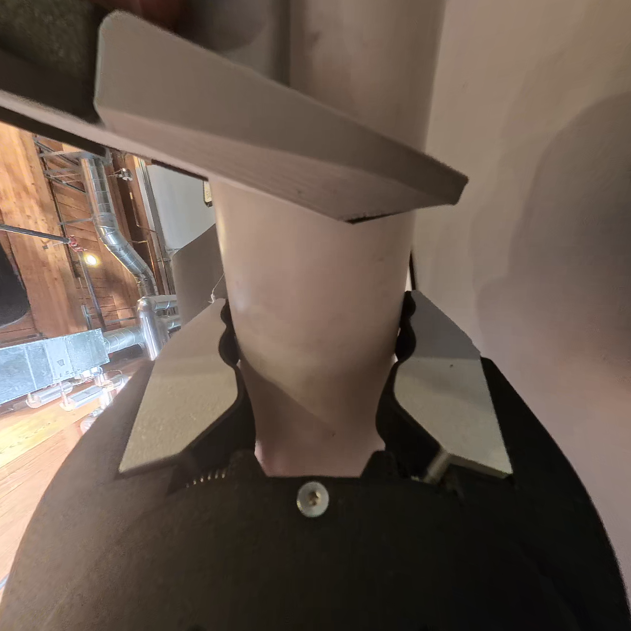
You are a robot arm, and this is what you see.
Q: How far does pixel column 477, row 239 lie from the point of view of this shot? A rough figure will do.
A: 16 cm
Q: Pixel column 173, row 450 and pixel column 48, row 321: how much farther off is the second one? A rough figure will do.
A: 252 cm
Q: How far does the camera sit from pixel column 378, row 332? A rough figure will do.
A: 9 cm
